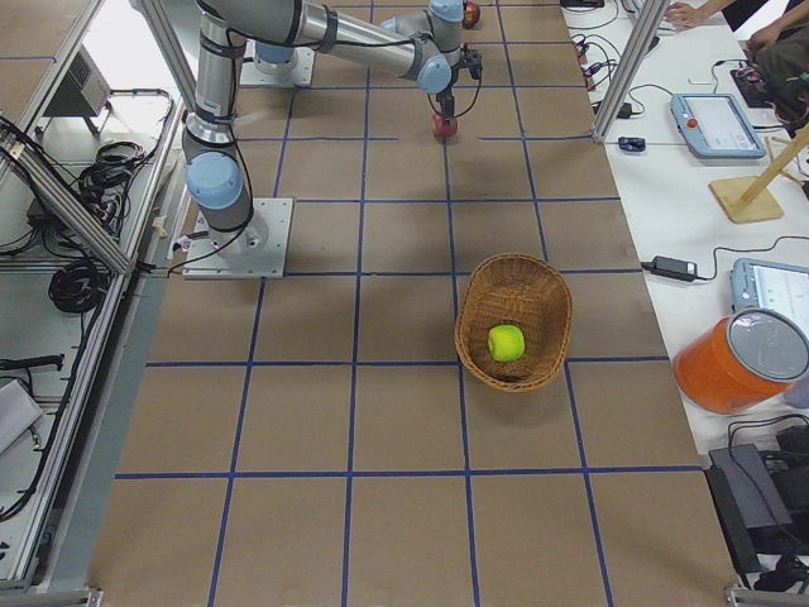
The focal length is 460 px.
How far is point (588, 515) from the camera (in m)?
0.904
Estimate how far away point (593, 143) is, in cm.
139.8
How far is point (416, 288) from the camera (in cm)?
115.9
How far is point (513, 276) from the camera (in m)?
1.152
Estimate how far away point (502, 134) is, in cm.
143.5
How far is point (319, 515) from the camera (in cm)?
90.9
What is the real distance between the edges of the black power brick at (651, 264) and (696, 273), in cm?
11.9
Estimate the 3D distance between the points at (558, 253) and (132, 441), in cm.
108.5
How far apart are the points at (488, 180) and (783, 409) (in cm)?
91.1
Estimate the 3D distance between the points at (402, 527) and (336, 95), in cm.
128.4
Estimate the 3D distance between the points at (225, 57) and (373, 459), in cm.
86.9
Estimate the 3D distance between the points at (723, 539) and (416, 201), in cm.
101.6
